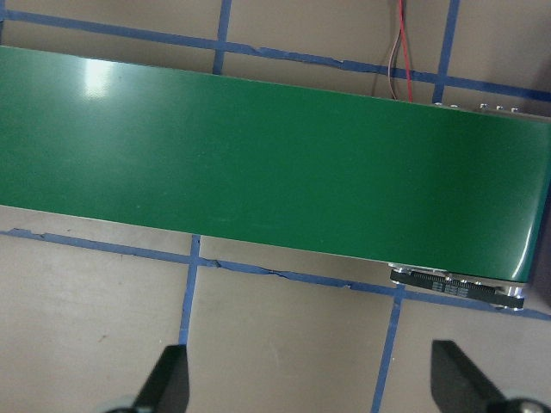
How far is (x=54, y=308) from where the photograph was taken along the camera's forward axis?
474mm

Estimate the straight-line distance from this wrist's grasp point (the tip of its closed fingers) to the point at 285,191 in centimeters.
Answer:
22.7

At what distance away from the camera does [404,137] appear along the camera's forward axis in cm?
36.5

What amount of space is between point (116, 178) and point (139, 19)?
7.12 inches

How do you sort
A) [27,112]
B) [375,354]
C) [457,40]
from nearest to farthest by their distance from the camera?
[27,112] → [457,40] → [375,354]

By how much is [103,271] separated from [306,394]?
281 millimetres

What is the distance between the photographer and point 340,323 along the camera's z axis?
466mm

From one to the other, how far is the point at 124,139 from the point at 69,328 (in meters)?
0.255

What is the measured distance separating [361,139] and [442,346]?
0.254 metres

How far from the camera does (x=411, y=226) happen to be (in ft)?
1.232

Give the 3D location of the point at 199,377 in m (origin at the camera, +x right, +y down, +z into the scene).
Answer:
(-0.094, 0.205, 0.480)

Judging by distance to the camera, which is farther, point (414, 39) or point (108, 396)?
point (108, 396)

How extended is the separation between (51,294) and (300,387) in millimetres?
315

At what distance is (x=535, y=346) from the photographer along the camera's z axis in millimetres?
461

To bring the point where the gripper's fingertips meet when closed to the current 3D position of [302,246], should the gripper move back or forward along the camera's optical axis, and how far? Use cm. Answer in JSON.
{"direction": "forward", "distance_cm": 22.1}

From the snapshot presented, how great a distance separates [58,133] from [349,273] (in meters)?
0.333

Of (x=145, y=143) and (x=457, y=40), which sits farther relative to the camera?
(x=457, y=40)

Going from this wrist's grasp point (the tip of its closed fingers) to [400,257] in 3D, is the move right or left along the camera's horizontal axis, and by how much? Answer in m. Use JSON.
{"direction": "right", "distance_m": 0.105}

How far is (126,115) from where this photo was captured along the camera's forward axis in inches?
14.58

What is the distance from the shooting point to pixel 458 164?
0.366 metres

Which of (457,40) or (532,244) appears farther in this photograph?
(457,40)

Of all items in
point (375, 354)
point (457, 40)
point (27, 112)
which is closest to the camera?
point (27, 112)

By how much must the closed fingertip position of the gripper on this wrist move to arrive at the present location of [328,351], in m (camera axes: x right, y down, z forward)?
(0.048, 0.113, 0.311)

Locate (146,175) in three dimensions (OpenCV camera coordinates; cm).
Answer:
(-12.3, -3.0, 37.7)

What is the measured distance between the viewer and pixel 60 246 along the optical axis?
46.4 centimetres

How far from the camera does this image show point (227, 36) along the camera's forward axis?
42.8 centimetres

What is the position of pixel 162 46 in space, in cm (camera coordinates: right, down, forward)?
(-12.4, -17.2, 43.1)
